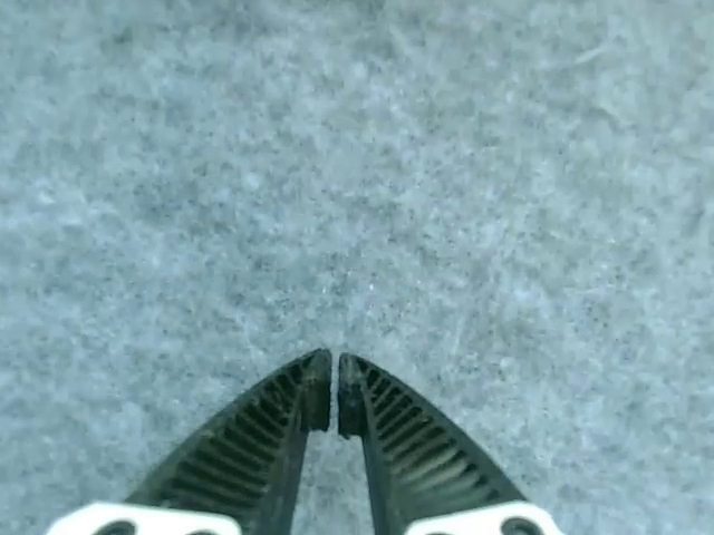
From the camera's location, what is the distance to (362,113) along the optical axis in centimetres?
14.5

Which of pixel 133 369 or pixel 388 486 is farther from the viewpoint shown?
pixel 133 369

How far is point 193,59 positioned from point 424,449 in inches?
4.87

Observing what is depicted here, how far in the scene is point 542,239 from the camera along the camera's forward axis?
142mm

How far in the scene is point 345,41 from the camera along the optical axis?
0.148 metres

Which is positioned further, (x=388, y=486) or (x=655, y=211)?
(x=655, y=211)

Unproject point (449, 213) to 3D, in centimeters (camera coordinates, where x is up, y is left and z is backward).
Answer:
(1.5, -2.2, -14.2)

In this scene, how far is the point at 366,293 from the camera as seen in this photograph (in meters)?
0.138

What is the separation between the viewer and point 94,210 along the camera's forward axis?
0.138m

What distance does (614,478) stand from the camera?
135 mm

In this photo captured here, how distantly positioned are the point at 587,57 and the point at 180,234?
128 mm

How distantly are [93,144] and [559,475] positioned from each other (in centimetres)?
15.6

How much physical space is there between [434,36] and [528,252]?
0.228 feet

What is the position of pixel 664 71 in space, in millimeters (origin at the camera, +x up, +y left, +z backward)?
(58, -88, -150)

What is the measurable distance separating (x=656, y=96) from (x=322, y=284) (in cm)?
11.3

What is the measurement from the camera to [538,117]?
14.6cm

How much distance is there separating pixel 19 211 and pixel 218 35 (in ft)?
0.243

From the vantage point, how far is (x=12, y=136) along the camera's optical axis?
0.140 metres

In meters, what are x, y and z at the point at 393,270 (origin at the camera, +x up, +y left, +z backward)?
(-0.001, -0.006, -0.139)

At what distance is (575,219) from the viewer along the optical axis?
0.468ft
